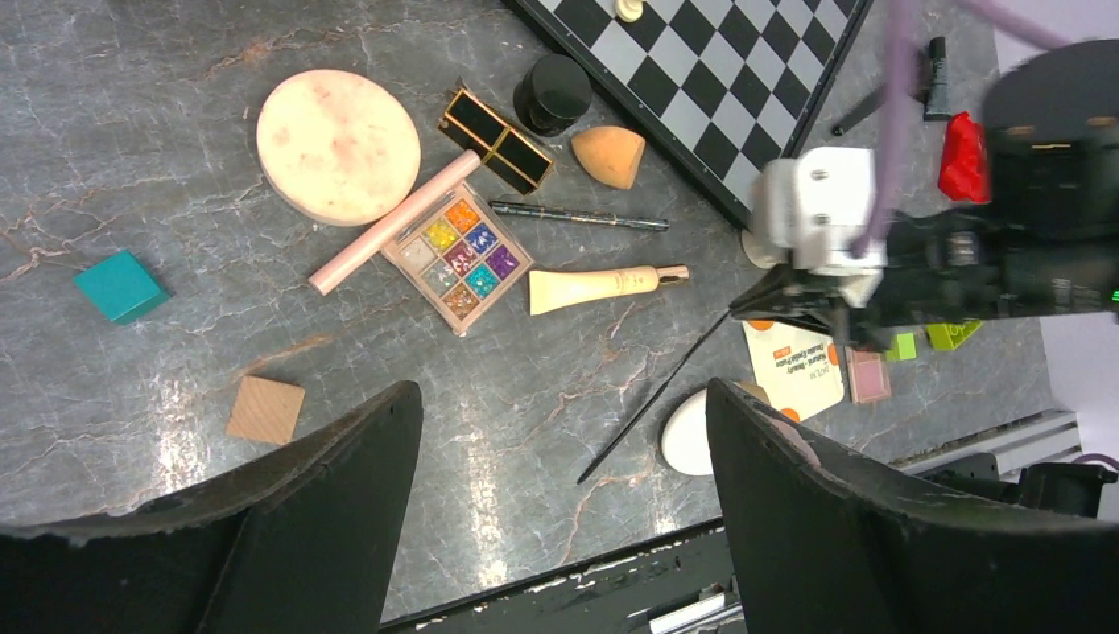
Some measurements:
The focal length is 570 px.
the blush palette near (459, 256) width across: 69 mm.
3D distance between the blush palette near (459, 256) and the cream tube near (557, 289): 68 mm.
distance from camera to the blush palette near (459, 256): 358 mm.
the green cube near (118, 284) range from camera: 263 mm.
